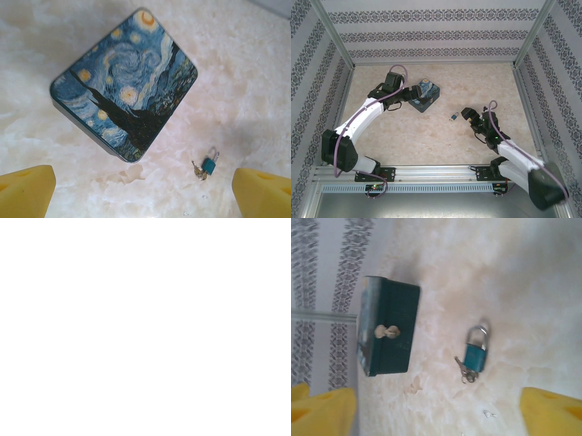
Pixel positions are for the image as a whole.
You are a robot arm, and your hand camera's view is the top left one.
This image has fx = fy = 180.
Operator: Which way must you shift to be aligned with the padlock at [210, 164]: left or right?
Options: left | right
Robot: right
Operator: What's the distance from my viewpoint to the padlock at [210, 164]?
Options: 169 millimetres | 343 millimetres
Robot: 343 millimetres
